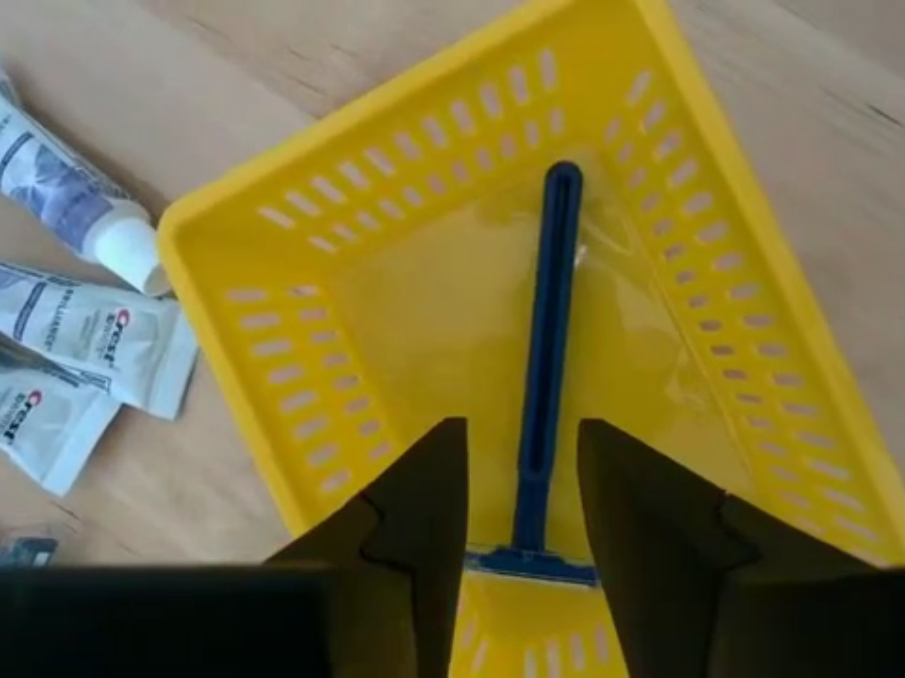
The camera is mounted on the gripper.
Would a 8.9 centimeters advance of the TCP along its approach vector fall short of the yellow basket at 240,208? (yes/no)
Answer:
No
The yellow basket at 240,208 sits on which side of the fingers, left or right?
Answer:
The side of the gripper that the yellow basket at 240,208 is on is the left.
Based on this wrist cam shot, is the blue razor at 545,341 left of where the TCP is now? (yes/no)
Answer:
No
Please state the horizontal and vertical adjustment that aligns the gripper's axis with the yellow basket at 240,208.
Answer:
The in-plane displacement from the gripper axis to the yellow basket at 240,208 amounts to 0.061 meters left and 0.038 meters up.
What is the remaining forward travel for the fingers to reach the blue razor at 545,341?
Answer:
In the pointing direction, the distance still to close between the jaws and the blue razor at 545,341 is 0.062 meters.
